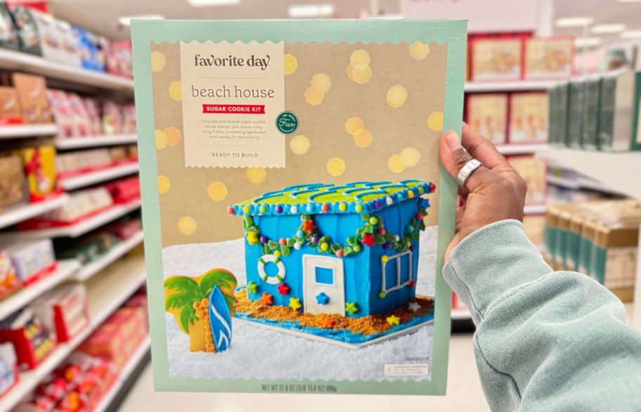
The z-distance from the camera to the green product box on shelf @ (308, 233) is 56.2 centimetres.
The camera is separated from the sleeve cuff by 50.2 centimetres.
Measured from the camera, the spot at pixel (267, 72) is 53.3 centimetres away.
